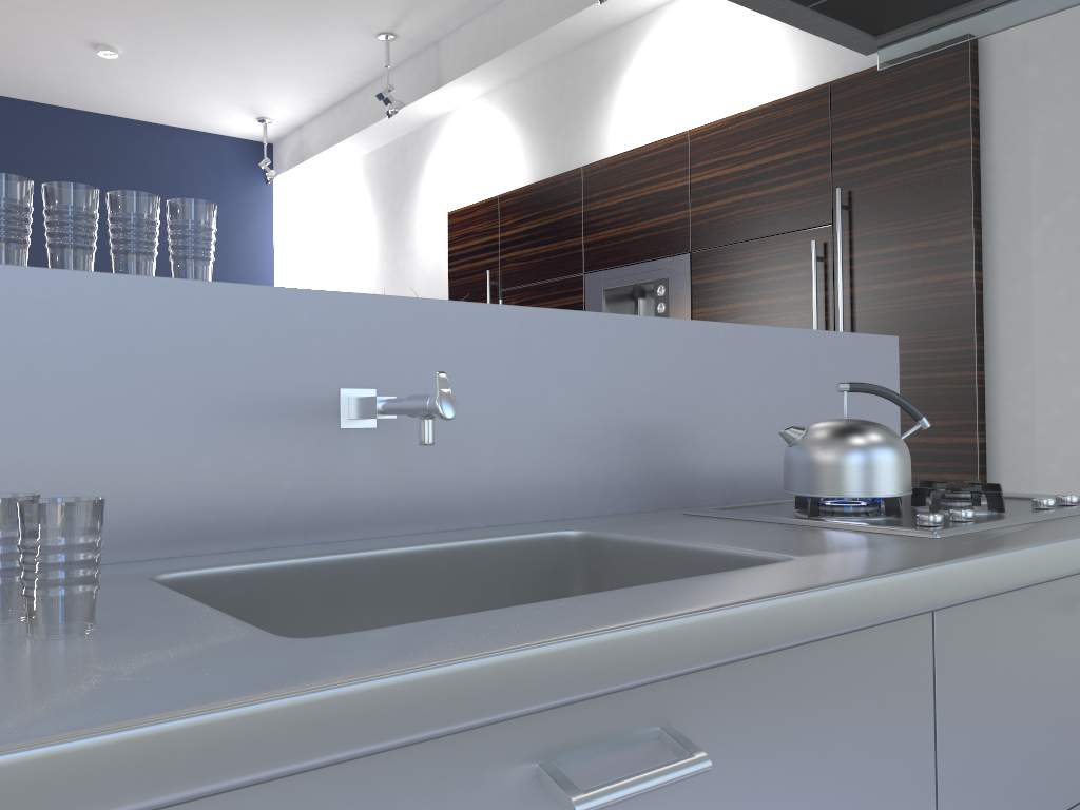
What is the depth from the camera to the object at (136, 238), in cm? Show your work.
Edges: (133, 190), (131, 274)
Actual span across the view: about 11.9 cm
Apparent span = sqrt((133 - 131)^2 + (274 - 190)^2) = 84 px
Focal length: about 940 px
Distance from the camera = focal length * actual span / apparent span = 940 * 11.9 / 84 = 133.2 cm
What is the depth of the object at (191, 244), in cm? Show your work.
Edges: (192, 198), (188, 279)
Actual span across the view: about 11.9 cm
Apparent span = sqrt((192 - 188)^2 + (279 - 198)^2) = 81 px
Distance from the camera = focal length * actual span / apparent span = 940 * 11.9 / 81 = 138.1 cm
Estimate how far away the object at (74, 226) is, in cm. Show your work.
Edges: (70, 182), (66, 269)
Actual span across the view: about 11.8 cm
Apparent span = sqrt((70 - 66)^2 + (269 - 182)^2) = 87 px
Distance from the camera = focal length * actual span / apparent span = 940 * 11.8 / 87 = 127.5 cm
